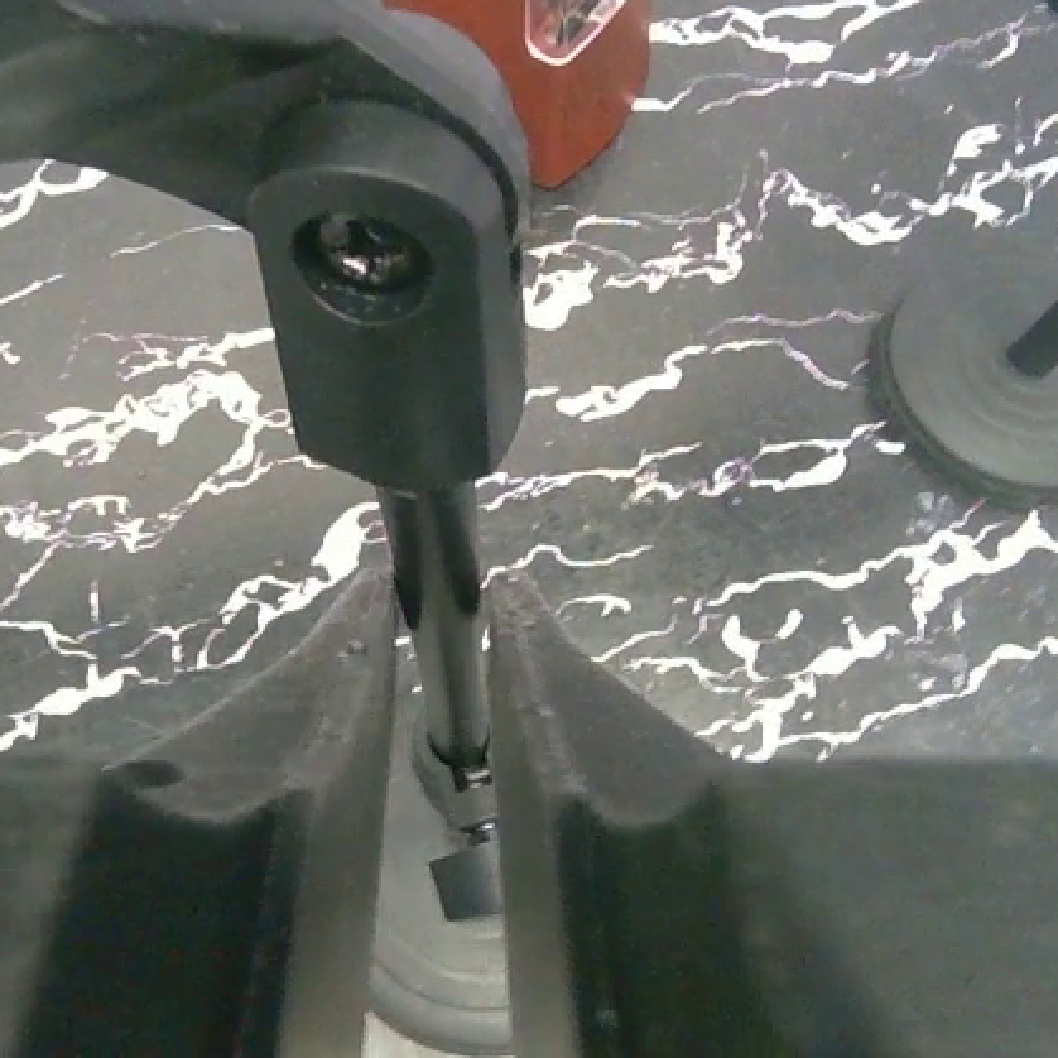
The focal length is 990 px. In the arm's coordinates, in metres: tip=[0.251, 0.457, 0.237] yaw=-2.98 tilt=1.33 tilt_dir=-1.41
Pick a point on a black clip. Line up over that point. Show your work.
Black clip: pixel (400, 326)
Where the gripper would land: (440, 593)
Gap right in the image ≈ -0.002 m
Gap up in the image ≈ -0.001 m
Image right, in the arm's axes = (cos(yaw), sin(yaw)) = (cos(-2.98), sin(-2.98)) = (-0.987, -0.161)
Image up, in the arm's axes = (-sin(yaw), cos(yaw)) = (0.161, -0.987)
Move = gap right * image right + gap up * image up = -0.002 * (-0.987, -0.161) + (-0.001) * (0.161, -0.987) = (0.002, 0.001) m
Goal = tip + move = (0.251, 0.457) + (0.002, 0.001) = (0.253, 0.458) m
Distance to move = sqrt(0.002^2 + 0.001^2) = 0.002 m
Lined up before moving (within 0.02 m)? 0.002 < 0.02, so yes
